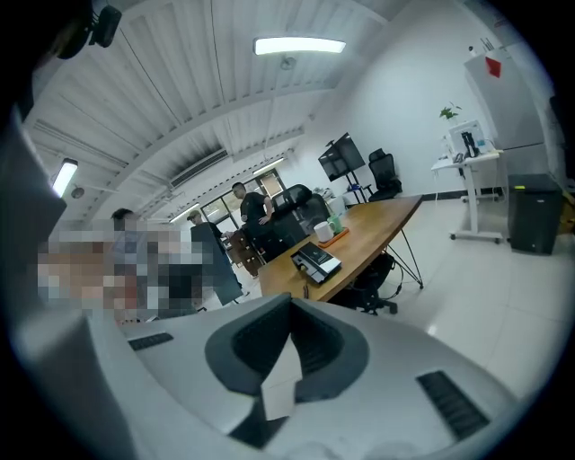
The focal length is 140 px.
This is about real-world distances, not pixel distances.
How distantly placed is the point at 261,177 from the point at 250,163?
55.4 centimetres

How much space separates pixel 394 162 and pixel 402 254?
151.2cm

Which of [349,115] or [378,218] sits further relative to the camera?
[349,115]

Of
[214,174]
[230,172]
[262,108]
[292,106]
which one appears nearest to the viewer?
[262,108]

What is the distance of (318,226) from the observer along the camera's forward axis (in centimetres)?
69.7

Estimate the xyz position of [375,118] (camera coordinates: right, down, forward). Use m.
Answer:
(1.326, -1.717, 1.547)

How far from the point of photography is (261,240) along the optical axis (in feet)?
6.15

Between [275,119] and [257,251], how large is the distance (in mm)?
2706

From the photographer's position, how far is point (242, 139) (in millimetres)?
2583

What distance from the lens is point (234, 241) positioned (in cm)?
206.6

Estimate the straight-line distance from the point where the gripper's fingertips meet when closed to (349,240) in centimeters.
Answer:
57.1

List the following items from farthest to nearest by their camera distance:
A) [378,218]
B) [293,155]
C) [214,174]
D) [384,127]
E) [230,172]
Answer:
[293,155] > [230,172] > [214,174] > [384,127] > [378,218]

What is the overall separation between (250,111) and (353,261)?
8.878 feet

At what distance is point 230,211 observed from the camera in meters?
4.04

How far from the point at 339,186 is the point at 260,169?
2352 mm

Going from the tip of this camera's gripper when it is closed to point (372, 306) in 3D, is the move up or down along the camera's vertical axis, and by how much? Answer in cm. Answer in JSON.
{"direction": "down", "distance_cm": 38.1}

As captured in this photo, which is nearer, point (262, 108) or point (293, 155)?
point (262, 108)

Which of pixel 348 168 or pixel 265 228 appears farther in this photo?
pixel 348 168

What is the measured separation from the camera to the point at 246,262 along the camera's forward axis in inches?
83.69

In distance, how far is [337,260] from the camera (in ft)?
1.51

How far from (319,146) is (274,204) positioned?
294.7 cm

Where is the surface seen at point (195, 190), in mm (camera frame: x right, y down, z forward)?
(-2720, -1092, 3390)

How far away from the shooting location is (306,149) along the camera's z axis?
141.37 inches

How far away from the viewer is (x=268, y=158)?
402.4cm

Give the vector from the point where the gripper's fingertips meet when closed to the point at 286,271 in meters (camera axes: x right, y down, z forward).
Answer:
(-0.010, 0.161, 0.547)

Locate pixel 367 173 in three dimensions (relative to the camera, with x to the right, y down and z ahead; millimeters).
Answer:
(1483, -1040, 2262)

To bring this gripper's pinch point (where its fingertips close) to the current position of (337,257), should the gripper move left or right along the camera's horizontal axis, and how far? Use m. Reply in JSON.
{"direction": "right", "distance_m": 0.201}
